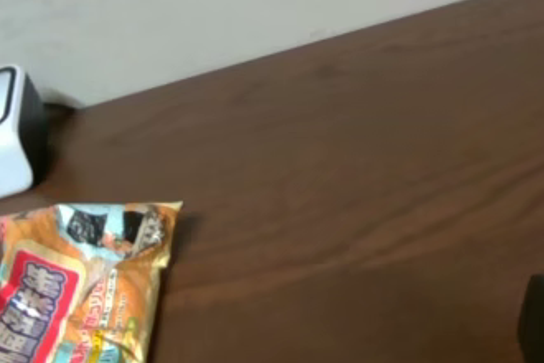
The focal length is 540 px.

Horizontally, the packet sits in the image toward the left.
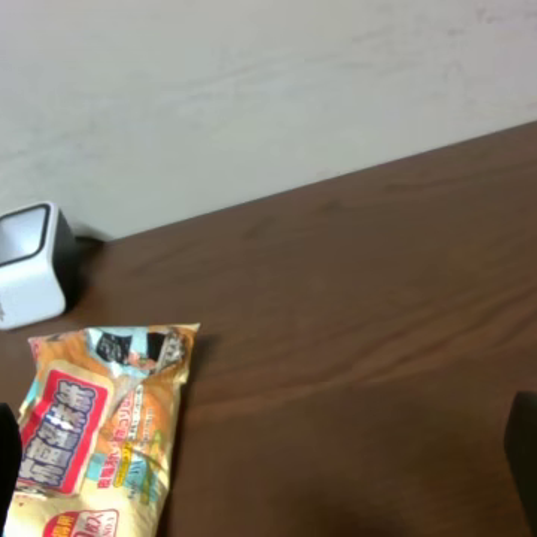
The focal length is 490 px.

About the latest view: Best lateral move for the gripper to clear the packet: right.
